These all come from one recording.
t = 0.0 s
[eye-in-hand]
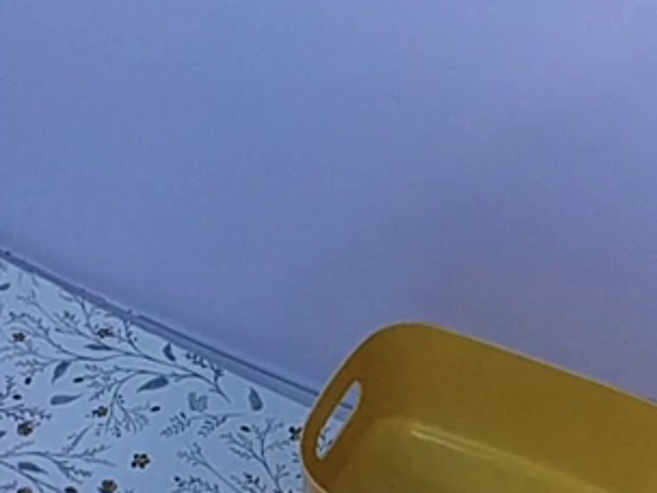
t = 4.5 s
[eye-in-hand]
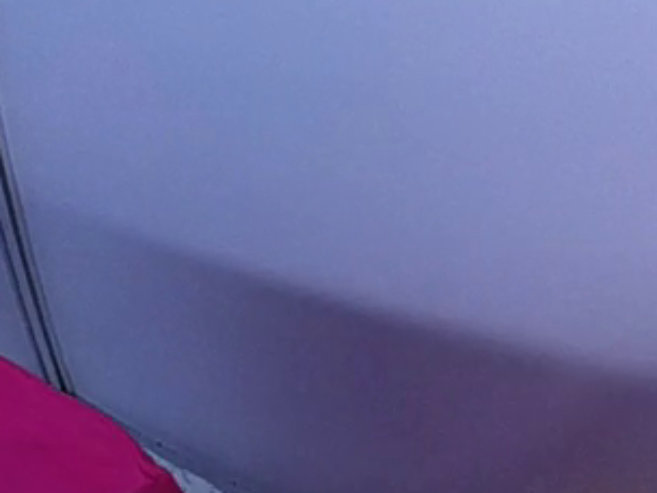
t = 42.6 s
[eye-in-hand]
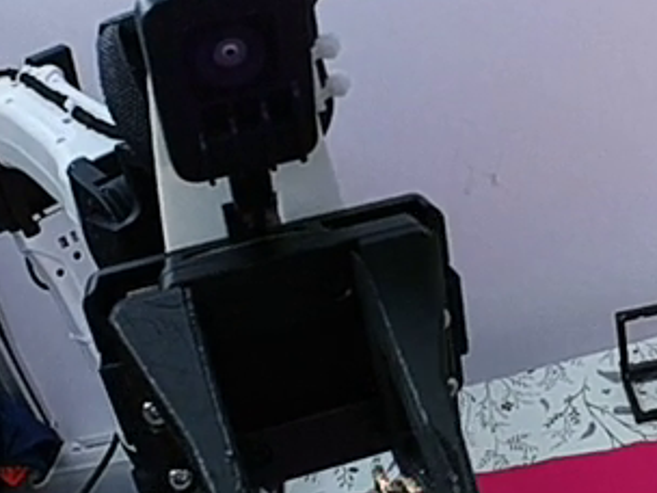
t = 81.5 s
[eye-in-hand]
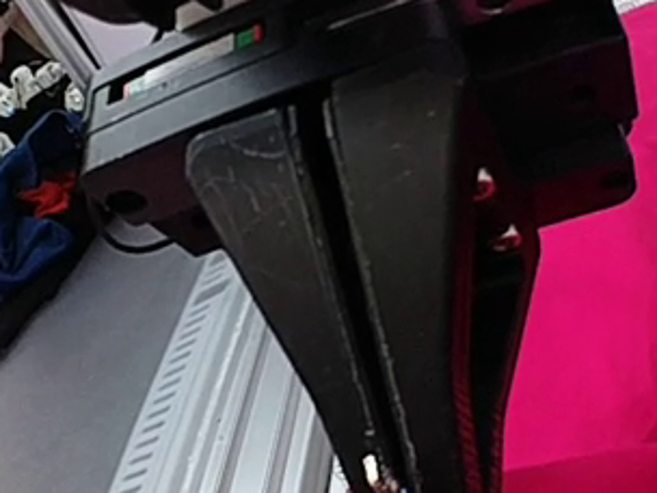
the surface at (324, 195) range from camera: 11.1 centimetres
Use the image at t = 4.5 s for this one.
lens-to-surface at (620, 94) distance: 40.3 centimetres
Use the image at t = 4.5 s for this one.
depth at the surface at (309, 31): 51.7 centimetres
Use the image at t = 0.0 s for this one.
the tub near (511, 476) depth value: 62.3 centimetres
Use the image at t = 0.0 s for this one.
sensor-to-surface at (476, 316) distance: 59.4 centimetres
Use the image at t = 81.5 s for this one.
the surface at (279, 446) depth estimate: 30.9 centimetres
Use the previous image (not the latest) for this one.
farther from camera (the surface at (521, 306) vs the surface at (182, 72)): the surface at (521, 306)
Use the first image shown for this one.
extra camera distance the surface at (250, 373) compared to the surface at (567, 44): 26.6 centimetres
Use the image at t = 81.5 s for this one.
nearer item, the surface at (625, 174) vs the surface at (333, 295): the surface at (333, 295)
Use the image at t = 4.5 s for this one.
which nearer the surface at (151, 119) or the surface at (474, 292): the surface at (474, 292)
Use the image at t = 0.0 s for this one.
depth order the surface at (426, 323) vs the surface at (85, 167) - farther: the surface at (85, 167)
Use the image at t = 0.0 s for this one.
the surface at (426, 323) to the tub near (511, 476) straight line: 16.2 centimetres
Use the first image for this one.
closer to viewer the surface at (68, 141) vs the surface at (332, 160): the surface at (332, 160)
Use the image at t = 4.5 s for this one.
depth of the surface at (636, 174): 41.7 centimetres
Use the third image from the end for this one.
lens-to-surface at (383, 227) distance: 55.0 centimetres
